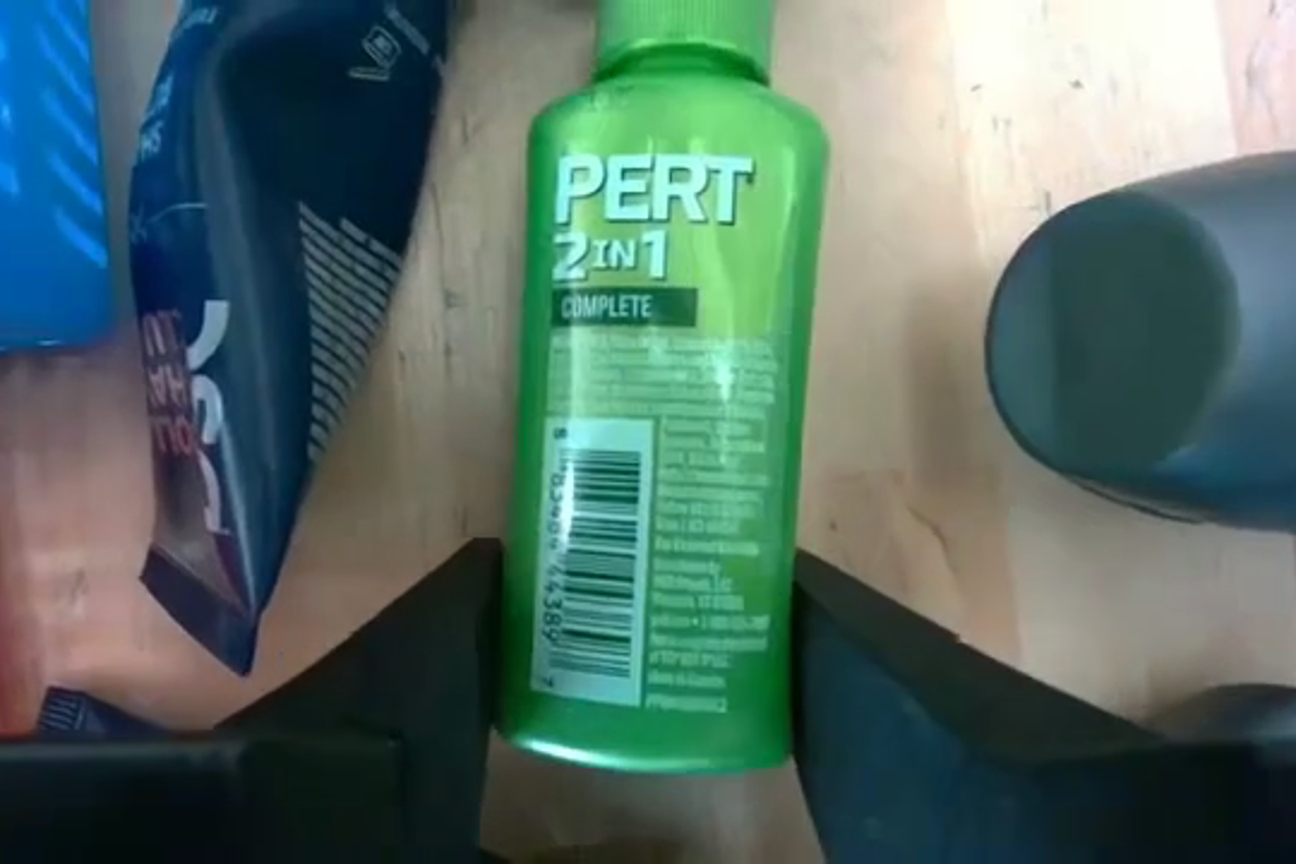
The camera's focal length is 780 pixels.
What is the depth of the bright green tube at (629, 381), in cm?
9.0
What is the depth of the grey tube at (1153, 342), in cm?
8.4
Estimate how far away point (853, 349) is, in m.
0.113
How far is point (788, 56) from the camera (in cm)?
11.5
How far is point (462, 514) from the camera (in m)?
0.110
